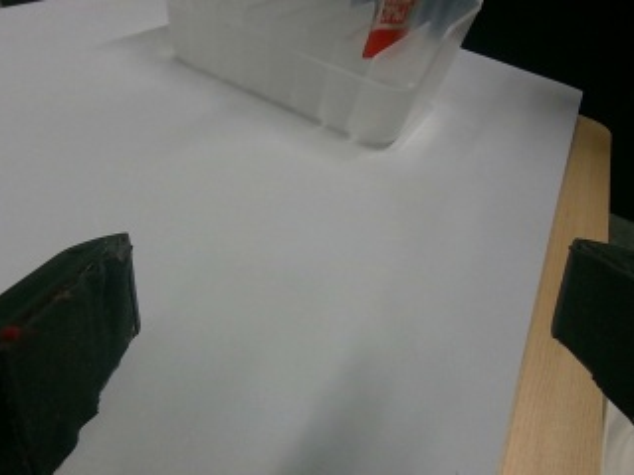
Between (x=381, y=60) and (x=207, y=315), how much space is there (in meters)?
0.204

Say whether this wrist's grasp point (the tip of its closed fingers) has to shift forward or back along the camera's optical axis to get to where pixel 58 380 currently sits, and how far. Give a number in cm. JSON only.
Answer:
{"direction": "back", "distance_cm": 5.0}

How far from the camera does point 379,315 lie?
216 mm

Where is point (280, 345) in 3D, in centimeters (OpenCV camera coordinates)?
(-1.7, 4.9, 19.3)

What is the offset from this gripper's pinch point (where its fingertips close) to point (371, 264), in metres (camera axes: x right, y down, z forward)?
(0.024, 0.007, 0.126)

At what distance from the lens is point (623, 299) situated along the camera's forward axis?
2.96 inches

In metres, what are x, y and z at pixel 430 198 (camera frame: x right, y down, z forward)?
(0.077, -0.026, 0.294)

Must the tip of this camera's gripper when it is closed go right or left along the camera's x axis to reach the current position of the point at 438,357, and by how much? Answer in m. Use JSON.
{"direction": "right", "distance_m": 0.051}

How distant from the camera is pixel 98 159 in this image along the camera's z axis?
0.260 m

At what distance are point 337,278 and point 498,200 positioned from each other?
0.149 m

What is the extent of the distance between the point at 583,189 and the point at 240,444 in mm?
361

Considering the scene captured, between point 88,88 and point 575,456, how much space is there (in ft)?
1.242

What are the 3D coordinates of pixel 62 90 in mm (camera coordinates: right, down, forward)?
(-185, -107, 306)

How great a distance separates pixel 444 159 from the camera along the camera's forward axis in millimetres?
335

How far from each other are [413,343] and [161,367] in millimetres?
115

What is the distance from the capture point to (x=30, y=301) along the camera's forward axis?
0.200ft

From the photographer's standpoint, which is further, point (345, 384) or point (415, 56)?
point (415, 56)

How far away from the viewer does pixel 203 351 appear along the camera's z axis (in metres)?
0.184

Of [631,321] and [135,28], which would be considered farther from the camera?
[135,28]

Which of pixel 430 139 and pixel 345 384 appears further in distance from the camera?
pixel 430 139

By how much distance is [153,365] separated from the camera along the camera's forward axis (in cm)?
17.5

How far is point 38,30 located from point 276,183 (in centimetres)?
27.5

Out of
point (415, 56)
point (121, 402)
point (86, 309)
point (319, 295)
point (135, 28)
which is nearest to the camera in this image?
point (86, 309)

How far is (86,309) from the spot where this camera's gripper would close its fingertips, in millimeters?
63

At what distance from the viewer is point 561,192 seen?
367 mm

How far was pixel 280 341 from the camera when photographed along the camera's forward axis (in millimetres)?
195

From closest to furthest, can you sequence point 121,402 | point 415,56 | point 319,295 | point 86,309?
point 86,309 < point 121,402 < point 319,295 < point 415,56
